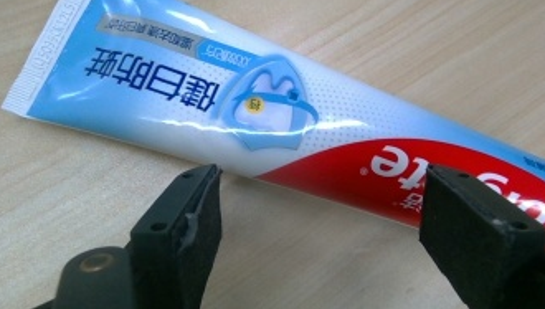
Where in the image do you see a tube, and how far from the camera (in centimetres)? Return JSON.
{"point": [293, 134], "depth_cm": 11.0}
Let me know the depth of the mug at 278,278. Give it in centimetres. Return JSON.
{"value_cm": null}
